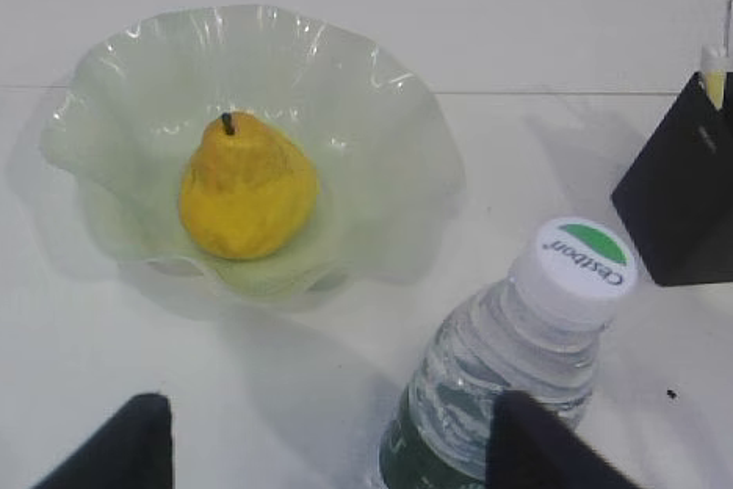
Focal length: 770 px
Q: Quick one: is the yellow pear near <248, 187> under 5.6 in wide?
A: Yes
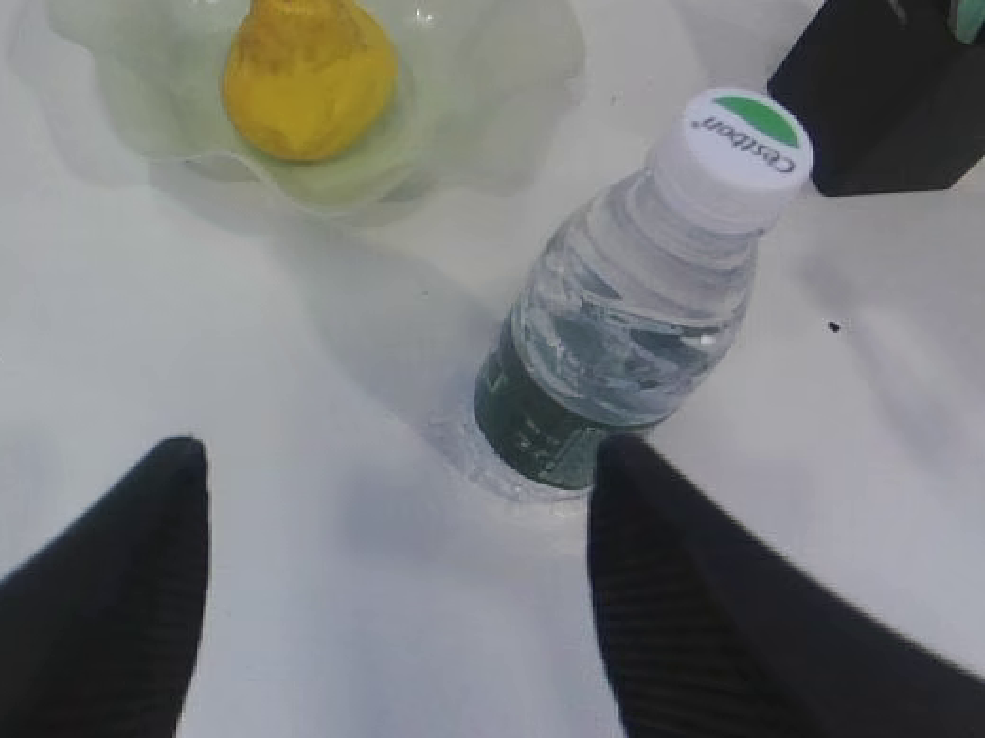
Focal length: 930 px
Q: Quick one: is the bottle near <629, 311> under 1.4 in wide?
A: No
